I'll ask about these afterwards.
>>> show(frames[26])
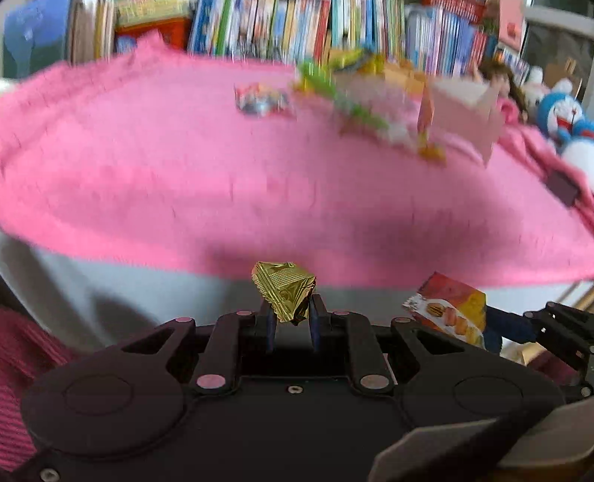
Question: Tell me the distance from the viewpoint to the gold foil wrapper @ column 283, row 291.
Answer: ~5.7 inches.

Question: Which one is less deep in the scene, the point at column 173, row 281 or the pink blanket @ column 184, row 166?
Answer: The pink blanket @ column 184, row 166.

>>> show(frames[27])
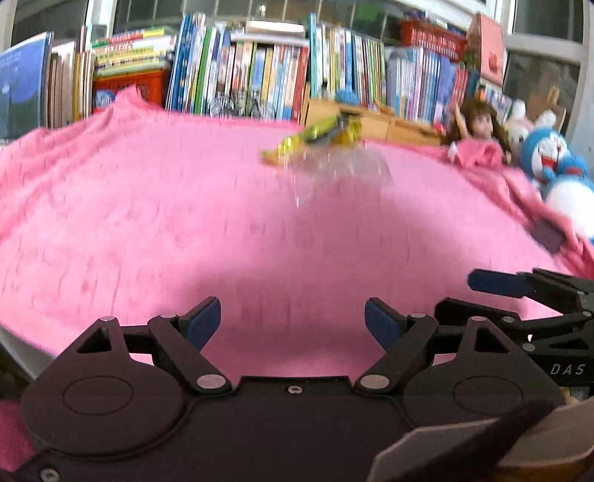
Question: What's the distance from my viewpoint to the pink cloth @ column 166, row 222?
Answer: ~10.1 inches.

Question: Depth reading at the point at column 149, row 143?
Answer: ~17.2 inches.

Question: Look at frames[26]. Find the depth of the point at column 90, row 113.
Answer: ~10.5 inches.

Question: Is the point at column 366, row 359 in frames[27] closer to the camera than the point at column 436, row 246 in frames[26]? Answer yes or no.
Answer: Yes.

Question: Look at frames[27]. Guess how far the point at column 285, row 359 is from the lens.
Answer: ~6.7 inches.

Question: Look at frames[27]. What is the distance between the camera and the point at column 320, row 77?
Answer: ~25.9 inches.

